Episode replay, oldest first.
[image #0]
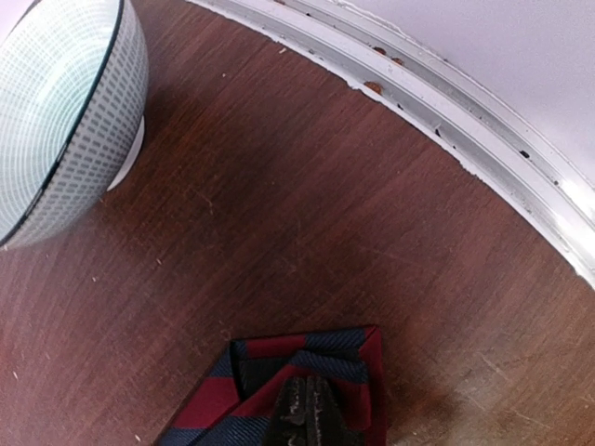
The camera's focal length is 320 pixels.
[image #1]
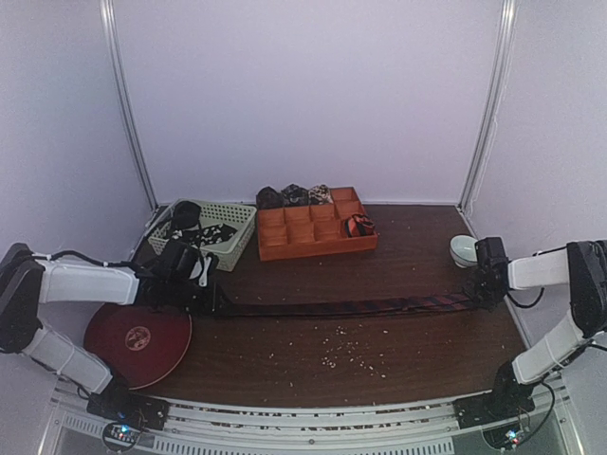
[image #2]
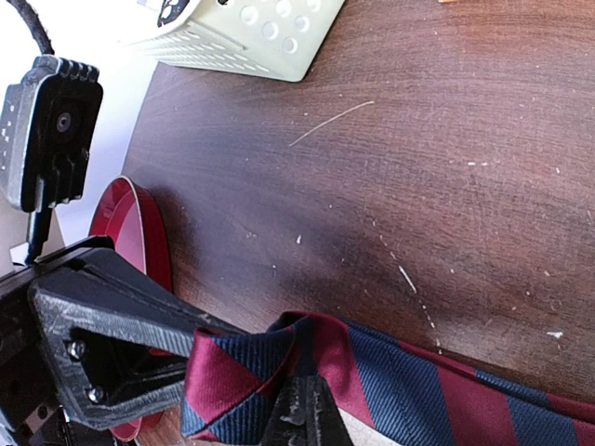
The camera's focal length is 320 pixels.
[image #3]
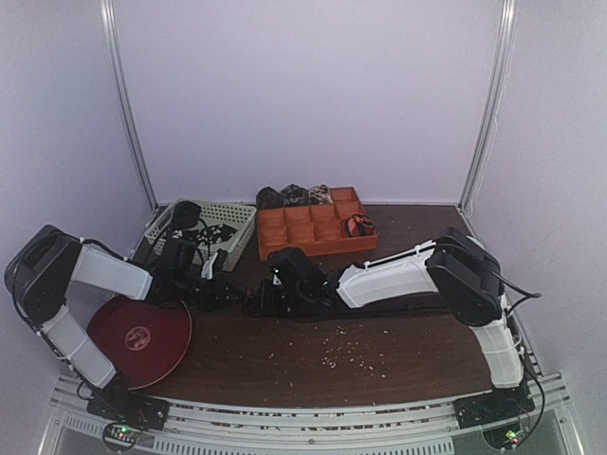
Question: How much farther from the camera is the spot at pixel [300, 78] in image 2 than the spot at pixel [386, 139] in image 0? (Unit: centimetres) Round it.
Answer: 7 cm.

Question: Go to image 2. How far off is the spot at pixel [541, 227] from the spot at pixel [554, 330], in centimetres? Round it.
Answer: Roughly 4 cm.

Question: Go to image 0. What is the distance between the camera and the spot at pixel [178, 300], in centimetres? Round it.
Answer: Roughly 11 cm.

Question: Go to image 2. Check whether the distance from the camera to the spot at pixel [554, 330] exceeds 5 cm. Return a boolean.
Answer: True

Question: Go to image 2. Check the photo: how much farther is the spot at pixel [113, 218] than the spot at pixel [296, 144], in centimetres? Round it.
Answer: Roughly 20 cm.

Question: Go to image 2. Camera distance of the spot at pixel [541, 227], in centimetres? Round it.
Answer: Roughly 9 cm.

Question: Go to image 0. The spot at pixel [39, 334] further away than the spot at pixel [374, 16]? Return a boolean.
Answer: False

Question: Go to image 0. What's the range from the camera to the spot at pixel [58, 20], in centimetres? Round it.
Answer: Roughly 9 cm.

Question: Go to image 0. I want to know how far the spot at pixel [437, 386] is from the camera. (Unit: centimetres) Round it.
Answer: Roughly 9 cm.

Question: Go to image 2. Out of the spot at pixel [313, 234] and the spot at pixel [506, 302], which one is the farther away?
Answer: The spot at pixel [313, 234].

